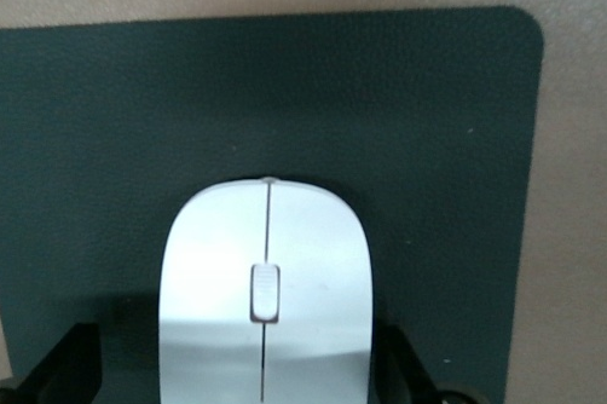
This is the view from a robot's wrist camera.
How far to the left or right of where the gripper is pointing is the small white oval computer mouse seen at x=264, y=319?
Right: 1 cm
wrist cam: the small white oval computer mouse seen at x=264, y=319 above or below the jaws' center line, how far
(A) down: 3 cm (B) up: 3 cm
B
